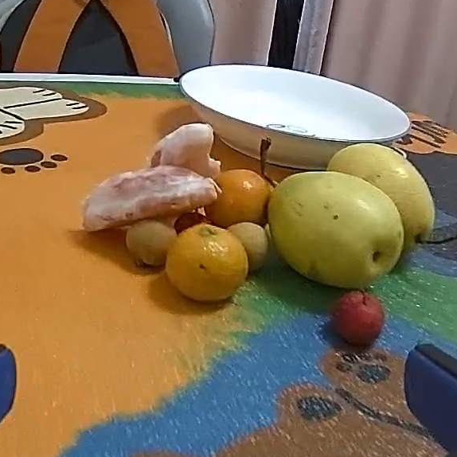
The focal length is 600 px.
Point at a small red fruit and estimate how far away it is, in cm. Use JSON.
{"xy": [358, 318], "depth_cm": 27.2}
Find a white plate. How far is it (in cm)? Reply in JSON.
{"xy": [309, 116], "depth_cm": 56.7}
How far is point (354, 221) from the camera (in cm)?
29.0
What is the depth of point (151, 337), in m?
0.27
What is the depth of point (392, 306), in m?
0.31
